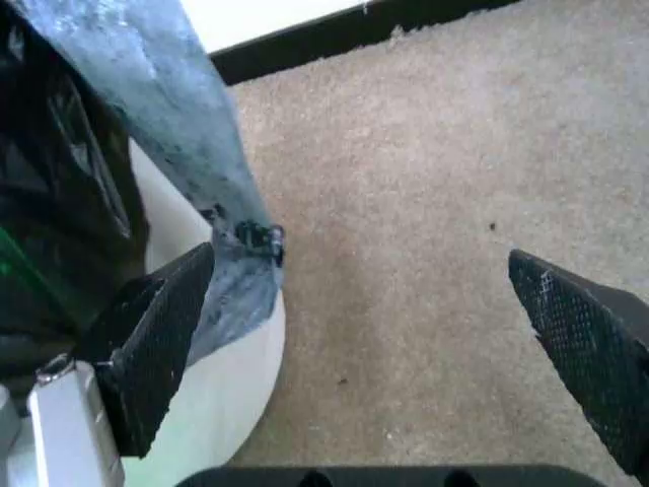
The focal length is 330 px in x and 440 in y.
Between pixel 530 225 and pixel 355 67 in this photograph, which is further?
pixel 355 67

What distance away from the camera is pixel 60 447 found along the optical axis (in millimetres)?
55

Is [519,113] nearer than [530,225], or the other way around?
[530,225]

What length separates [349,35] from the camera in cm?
55.0

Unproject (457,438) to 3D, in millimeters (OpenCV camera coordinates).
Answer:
(108, 115, 256)

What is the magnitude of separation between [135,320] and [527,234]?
1.156 feet

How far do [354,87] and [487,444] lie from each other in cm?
40.6

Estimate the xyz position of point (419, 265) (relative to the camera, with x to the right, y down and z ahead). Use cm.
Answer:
(10.2, 1.6, 34.0)

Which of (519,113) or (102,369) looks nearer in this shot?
(102,369)

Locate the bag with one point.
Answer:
(61, 203)

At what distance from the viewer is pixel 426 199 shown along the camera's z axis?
37.7cm

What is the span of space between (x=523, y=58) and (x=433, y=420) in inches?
15.48

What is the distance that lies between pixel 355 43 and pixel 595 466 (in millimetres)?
515

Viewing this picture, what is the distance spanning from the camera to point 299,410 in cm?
29.9

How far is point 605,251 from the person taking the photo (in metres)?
0.296

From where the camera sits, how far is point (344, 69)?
54.4cm

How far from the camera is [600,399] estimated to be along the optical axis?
0.262ft

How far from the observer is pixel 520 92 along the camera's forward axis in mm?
416
